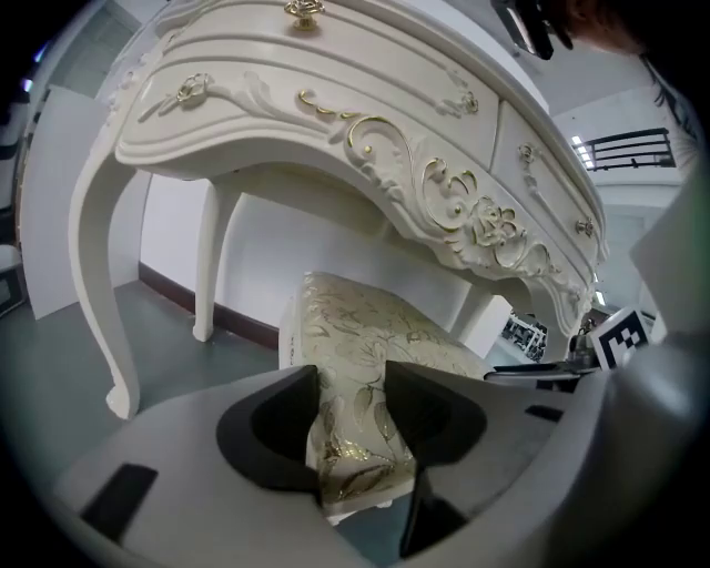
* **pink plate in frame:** No.
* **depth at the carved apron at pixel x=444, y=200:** 0.11 m.
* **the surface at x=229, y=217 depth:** 0.41 m.
